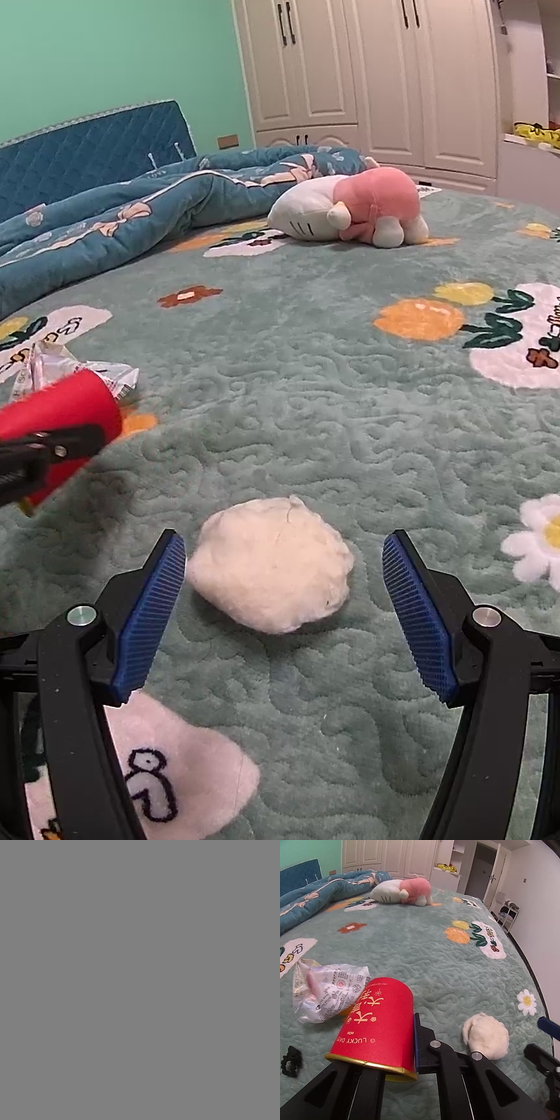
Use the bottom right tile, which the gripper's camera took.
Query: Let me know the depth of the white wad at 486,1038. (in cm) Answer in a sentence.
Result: The range from the camera to the white wad at 486,1038 is 14.3 centimeters.
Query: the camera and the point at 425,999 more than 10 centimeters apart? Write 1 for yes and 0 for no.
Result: 1
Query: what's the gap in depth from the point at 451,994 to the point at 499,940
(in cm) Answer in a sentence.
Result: Taking the point at 451,994 as the reference, the point at 499,940 is farther away by 18.5 centimeters.
